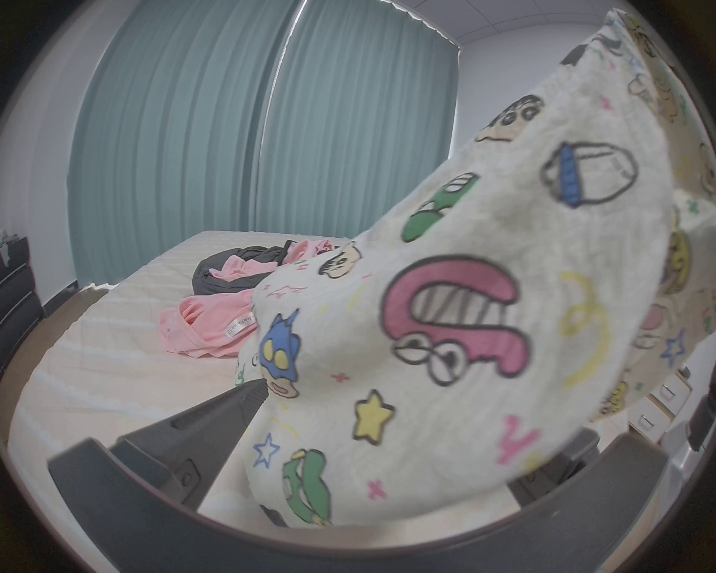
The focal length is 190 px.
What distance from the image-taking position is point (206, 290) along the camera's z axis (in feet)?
0.749

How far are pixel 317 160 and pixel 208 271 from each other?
1.275m

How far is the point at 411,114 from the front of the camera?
1.293 meters

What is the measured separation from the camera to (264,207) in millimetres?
1177

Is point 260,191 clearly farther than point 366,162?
No

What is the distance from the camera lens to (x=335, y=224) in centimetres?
144.4

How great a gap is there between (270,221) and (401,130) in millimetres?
1310

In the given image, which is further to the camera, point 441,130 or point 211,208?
point 441,130

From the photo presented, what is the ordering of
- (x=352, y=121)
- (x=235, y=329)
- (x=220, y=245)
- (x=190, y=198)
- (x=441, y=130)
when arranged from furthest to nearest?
1. (x=441, y=130)
2. (x=352, y=121)
3. (x=190, y=198)
4. (x=220, y=245)
5. (x=235, y=329)

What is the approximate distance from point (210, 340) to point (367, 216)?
1.522m

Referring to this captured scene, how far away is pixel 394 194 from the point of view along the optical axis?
61.76 inches

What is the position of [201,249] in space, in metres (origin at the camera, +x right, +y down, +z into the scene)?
(-0.543, -0.130, 0.557)

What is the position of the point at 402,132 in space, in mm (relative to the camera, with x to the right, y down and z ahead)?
(386, -1308, 1342)

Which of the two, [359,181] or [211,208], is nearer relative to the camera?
[211,208]

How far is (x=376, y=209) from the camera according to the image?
60.90 inches

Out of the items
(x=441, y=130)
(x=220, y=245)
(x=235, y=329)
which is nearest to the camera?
(x=235, y=329)

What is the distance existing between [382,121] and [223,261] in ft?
5.338

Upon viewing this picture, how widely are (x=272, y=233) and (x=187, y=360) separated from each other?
95.3 centimetres

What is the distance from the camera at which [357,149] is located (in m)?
1.267

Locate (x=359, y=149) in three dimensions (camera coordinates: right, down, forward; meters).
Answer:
(0.017, -1.042, 1.273)

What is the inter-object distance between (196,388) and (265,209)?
4.274 ft

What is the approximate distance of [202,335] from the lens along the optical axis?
0.578ft

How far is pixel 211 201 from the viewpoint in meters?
1.010
